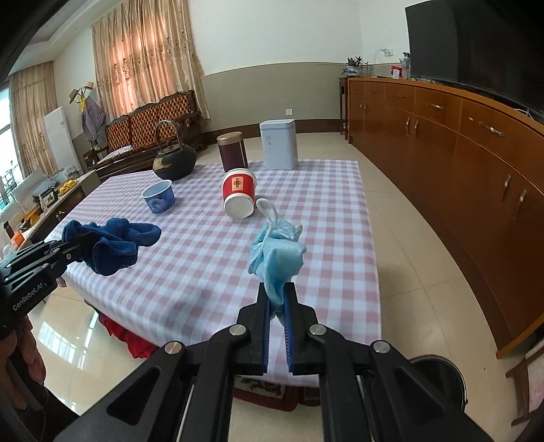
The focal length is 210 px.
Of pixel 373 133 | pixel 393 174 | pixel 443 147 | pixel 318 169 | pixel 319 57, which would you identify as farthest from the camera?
pixel 319 57

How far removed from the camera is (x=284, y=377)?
177mm

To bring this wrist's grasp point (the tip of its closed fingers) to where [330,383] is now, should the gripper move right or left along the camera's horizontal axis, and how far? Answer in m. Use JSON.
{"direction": "right", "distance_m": 0.016}

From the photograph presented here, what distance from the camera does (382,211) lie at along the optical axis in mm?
1092

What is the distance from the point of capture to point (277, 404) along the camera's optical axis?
0.391m

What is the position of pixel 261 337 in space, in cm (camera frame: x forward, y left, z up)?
(7.7, 0.5, -4.1)

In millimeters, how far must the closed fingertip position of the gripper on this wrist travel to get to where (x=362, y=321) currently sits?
131

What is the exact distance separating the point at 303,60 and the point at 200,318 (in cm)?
278.7

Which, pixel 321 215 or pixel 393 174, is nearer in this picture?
pixel 321 215

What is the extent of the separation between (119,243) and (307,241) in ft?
0.809

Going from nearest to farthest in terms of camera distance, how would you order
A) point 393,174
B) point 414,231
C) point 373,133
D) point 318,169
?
point 318,169
point 414,231
point 393,174
point 373,133

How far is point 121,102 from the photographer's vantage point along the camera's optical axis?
6.454 ft

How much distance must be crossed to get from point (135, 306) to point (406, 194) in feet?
4.767

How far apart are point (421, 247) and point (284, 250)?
1.028 m

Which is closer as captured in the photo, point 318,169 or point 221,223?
point 221,223

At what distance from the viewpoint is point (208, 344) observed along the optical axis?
68mm

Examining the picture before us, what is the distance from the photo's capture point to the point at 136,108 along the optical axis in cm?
203.1

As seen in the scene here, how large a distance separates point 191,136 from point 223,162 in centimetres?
197.7

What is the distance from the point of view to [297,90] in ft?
6.965

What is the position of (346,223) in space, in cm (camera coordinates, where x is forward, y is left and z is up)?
(32.8, -11.8, 1.8)

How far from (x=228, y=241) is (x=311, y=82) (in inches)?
102.29

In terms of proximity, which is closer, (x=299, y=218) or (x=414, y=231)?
(x=299, y=218)

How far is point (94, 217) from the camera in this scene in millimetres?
502

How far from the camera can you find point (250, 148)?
2.217 metres

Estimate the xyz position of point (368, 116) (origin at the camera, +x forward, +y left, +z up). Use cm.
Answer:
(146.4, -81.4, 101.8)

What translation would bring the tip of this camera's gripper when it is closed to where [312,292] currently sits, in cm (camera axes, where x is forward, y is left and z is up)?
(11.0, -4.5, -3.2)

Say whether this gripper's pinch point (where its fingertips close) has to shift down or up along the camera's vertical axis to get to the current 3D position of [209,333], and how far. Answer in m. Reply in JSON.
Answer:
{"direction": "down", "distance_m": 0.075}
